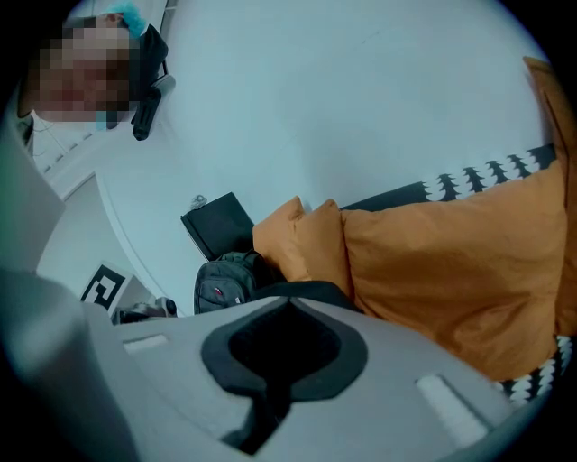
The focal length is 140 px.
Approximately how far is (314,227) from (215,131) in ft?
2.821

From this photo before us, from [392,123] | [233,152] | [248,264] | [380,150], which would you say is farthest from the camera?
[233,152]

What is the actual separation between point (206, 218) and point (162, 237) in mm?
792

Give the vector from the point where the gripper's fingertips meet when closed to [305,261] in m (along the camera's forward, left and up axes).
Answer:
(0.352, -0.063, -0.055)

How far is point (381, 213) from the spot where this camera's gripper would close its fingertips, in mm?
276

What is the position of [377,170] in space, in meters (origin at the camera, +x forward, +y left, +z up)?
(0.320, -0.245, 0.163)

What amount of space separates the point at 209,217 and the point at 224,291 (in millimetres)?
605

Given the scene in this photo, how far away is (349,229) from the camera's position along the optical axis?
317mm

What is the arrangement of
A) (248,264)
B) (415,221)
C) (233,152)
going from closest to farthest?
1. (415,221)
2. (248,264)
3. (233,152)

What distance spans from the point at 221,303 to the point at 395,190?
0.624 meters

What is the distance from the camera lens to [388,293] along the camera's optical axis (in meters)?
0.224

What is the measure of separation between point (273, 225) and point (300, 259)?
0.192 meters

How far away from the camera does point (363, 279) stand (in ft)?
0.927

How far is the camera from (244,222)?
95.3 cm

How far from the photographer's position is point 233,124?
56.3cm

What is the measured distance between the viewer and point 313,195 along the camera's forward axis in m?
0.515

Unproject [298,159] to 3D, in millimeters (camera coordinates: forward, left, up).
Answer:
(464, -37, 259)

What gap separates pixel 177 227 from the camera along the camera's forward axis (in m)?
1.170

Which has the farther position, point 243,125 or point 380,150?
point 243,125

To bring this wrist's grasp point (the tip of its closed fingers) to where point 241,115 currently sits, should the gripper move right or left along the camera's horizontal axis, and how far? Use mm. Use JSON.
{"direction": "left", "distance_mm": 215}

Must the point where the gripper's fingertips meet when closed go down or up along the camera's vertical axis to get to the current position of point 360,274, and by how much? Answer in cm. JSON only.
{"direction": "down", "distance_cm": 5.4}

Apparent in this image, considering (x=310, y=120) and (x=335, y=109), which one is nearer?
(x=335, y=109)

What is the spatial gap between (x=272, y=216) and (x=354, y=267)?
410 millimetres

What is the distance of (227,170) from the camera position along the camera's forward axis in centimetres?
81.4

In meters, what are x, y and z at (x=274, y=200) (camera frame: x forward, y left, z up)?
(0.682, 0.073, 0.149)

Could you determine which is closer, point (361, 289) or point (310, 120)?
point (361, 289)

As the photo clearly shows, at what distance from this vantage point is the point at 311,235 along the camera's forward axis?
0.397 m
